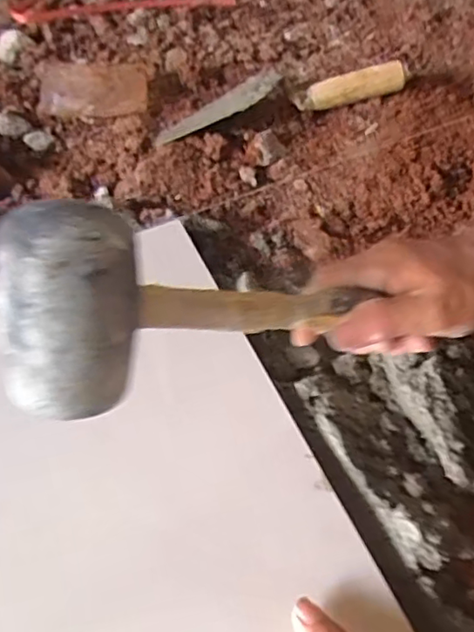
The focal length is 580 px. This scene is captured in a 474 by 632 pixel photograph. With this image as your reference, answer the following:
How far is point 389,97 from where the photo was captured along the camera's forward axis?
70.7 cm

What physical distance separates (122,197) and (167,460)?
350 mm

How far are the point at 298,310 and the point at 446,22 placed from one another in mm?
715

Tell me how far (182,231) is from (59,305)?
35.5 cm

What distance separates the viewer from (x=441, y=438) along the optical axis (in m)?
0.417

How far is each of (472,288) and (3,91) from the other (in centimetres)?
67.5

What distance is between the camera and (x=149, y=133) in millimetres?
716

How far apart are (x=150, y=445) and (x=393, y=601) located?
0.199 m

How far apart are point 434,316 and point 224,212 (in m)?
0.359

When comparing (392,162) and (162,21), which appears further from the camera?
(162,21)

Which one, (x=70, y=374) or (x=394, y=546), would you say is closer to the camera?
(x=70, y=374)

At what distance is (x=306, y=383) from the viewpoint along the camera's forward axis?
1.475 feet

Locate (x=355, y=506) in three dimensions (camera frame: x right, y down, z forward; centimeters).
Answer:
(8.3, 13.3, 39.6)

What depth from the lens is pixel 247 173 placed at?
0.669 metres

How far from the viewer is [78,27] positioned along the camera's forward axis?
2.842 ft

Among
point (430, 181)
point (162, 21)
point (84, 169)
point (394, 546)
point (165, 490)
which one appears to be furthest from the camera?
point (162, 21)

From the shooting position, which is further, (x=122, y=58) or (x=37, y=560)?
(x=122, y=58)

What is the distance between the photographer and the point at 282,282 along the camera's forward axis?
21.64 inches

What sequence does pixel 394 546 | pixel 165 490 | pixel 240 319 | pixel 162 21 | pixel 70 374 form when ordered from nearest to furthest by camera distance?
1. pixel 70 374
2. pixel 240 319
3. pixel 394 546
4. pixel 165 490
5. pixel 162 21

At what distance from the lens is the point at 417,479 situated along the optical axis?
0.409 metres

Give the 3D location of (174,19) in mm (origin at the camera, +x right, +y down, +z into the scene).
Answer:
(-89, -429, 881)

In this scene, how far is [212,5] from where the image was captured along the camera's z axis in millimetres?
911

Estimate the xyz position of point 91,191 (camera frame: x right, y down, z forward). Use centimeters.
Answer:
(-16.5, -14.1, 68.5)
